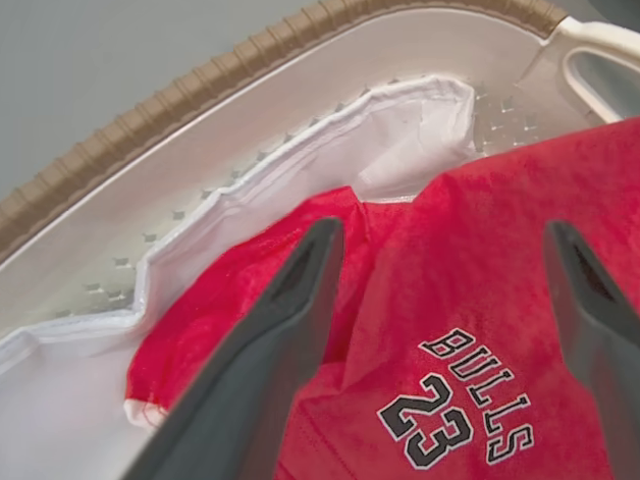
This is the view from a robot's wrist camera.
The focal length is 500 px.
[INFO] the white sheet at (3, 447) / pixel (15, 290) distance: 2.2 in
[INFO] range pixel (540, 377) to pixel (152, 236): 6.1 in
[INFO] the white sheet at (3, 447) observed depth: 7.4 in
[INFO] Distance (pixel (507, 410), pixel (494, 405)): 0.2 in
